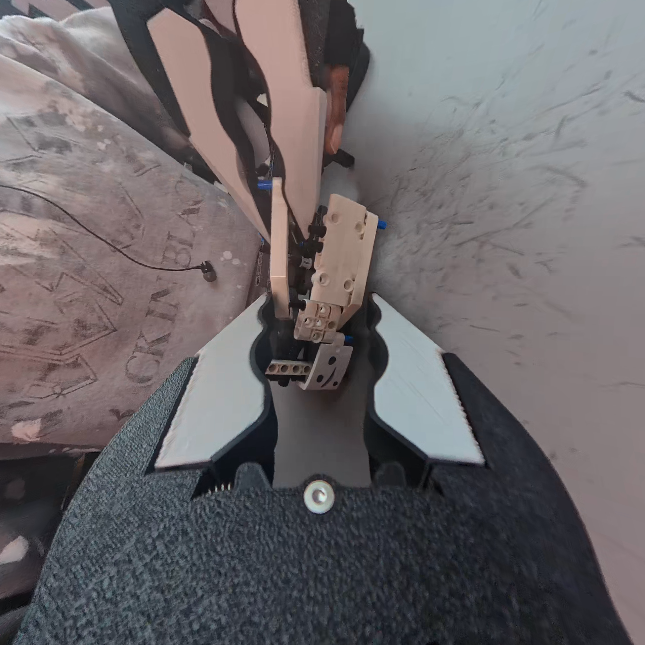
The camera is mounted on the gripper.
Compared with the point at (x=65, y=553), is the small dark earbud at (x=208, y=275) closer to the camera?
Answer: Nope.
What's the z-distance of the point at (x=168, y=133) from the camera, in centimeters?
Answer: 32.3 cm.
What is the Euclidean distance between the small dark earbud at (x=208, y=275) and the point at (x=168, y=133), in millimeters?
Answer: 199 mm.
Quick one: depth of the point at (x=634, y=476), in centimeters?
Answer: 8.7 cm.
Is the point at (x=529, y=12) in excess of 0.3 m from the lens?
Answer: Nope.
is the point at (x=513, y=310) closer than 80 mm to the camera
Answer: Nope.
